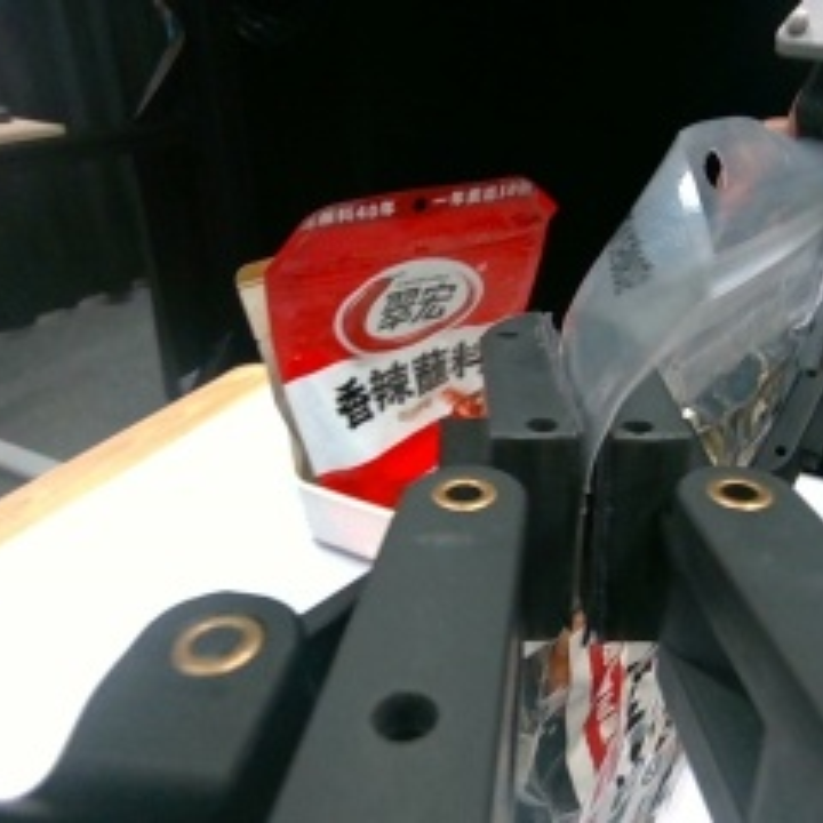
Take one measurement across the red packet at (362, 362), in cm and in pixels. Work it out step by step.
Physical size ≈ 17.3 cm
Opposite edges: (313, 473), (443, 185)
Size in the image = √((443 - 313)² + (473 - 185)²) = 316 px
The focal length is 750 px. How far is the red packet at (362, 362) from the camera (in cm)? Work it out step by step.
Distance from the camera = focal length · physical size / size in the image = 750 · 17.3 / 316 = 41.1 cm
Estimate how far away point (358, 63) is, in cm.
111.0
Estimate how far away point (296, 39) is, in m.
1.163
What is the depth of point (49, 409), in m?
1.903
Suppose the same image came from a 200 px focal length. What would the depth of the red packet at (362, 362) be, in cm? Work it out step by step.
Distance from the camera = focal length · physical size / size in the image = 200 · 17.3 / 316 = 10.9 cm
